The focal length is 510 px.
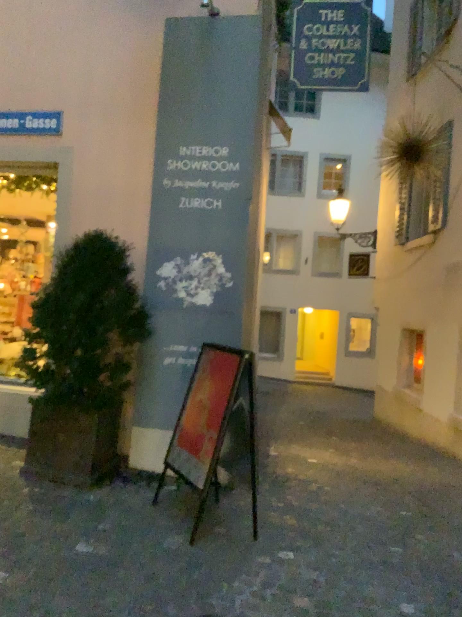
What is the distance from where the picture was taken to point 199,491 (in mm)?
3100

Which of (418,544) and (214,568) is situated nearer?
(214,568)

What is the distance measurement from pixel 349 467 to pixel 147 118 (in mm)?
3722

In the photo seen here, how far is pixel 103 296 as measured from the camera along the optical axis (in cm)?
369

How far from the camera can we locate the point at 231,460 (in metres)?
3.28

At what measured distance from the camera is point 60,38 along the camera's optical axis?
14.6 feet

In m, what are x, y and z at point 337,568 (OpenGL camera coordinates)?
(0.57, -1.43, -2.76)

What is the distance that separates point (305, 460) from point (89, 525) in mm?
2609

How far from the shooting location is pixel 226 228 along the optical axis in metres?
4.18

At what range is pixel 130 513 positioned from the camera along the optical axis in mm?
3160

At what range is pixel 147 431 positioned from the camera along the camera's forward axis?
4.13m

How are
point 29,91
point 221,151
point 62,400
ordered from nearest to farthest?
point 62,400 < point 221,151 < point 29,91

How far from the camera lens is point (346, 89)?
15.4 ft

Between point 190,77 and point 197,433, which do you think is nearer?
point 197,433

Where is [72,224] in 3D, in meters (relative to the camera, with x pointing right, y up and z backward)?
(-1.35, 0.66, -4.40)

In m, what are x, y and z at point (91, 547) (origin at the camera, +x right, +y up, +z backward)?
(-0.73, -1.30, -2.72)

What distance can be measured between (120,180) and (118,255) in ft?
3.19

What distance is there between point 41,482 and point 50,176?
8.43ft

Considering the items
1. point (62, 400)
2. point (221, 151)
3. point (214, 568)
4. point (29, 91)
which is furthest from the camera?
point (29, 91)

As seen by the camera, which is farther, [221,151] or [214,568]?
[221,151]

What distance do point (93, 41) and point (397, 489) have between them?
186 inches

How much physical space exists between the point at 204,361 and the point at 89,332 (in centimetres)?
82

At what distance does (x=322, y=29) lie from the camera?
4.52 m
